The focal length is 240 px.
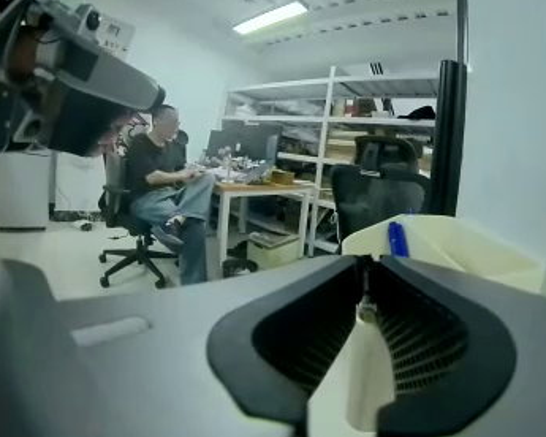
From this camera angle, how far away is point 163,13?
2.284 m

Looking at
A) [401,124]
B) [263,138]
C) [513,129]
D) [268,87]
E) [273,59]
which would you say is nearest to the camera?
[513,129]

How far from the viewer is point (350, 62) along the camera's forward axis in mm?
2622

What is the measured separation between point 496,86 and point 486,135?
4.5 centimetres

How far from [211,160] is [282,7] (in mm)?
1699

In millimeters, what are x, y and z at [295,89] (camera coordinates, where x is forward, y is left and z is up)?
(2611, -185, 1514)

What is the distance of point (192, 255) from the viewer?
5.060 feet

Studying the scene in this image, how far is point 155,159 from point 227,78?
2.163 meters

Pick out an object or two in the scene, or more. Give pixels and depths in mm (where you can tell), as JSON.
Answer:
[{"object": "holder", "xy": [467, 254]}, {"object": "blue marker", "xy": [396, 241]}, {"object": "seated person", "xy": [160, 190], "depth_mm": 1693}]

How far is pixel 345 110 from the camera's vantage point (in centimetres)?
204.6

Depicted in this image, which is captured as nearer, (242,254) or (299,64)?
(242,254)

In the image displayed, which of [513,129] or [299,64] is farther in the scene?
[299,64]

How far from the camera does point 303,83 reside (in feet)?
7.634

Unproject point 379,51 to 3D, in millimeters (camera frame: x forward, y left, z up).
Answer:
(2165, -1152, 1968)

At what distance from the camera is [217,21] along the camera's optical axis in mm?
2771

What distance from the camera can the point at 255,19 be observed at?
2097 mm

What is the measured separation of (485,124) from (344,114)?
7.154 feet

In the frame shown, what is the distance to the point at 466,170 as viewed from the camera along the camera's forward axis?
17.1 cm
